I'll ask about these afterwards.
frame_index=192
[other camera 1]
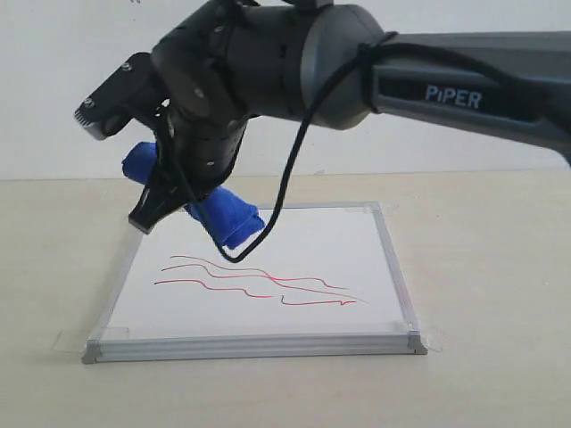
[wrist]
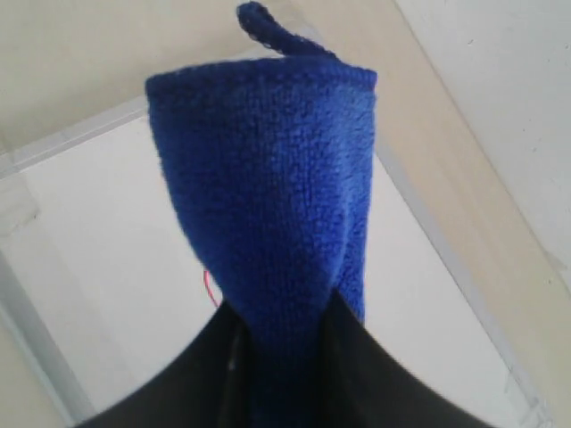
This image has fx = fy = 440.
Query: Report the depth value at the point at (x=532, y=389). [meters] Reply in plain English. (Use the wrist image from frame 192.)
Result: From the lens, the point at (x=532, y=389) is about 0.381 m away.
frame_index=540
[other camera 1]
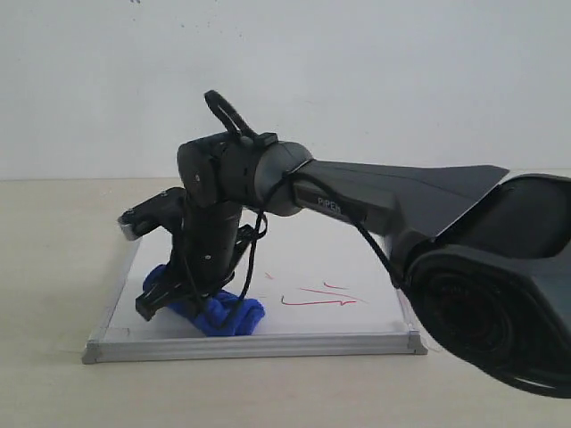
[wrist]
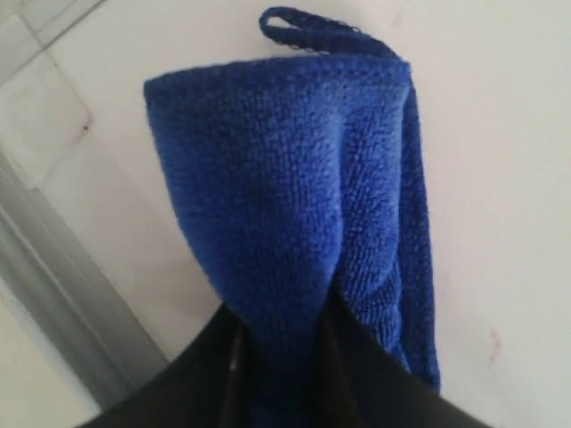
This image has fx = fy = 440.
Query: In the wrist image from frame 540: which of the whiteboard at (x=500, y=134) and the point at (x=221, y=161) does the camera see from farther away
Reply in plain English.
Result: For the whiteboard at (x=500, y=134) versus the point at (x=221, y=161), the deeper object is the whiteboard at (x=500, y=134).
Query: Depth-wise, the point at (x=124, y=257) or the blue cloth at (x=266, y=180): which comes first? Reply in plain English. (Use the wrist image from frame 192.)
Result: From the camera's viewpoint, the closer of the point at (x=124, y=257) and the blue cloth at (x=266, y=180) is the blue cloth at (x=266, y=180).
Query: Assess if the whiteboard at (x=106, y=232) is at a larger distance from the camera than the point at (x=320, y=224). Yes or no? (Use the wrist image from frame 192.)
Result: yes
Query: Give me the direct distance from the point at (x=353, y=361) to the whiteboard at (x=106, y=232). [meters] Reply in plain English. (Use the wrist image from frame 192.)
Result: The segment joining the point at (x=353, y=361) and the whiteboard at (x=106, y=232) has a length of 0.243 m.
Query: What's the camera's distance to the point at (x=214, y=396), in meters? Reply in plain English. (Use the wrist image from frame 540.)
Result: The range from the camera to the point at (x=214, y=396) is 0.067 m.
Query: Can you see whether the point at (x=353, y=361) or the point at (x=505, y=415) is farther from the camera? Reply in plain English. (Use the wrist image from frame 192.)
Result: When the point at (x=353, y=361) and the point at (x=505, y=415) are compared by camera distance, the farther is the point at (x=505, y=415).
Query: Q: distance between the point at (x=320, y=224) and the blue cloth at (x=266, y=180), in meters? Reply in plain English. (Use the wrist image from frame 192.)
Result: From the point at (x=320, y=224) to the blue cloth at (x=266, y=180) it is 0.015 m.
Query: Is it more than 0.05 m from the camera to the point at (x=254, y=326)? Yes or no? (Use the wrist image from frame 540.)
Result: yes
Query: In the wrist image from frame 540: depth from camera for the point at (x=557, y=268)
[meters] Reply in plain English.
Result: The point at (x=557, y=268) has a depth from the camera of 0.144 m.
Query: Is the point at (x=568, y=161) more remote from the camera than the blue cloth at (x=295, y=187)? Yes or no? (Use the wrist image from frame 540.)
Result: yes
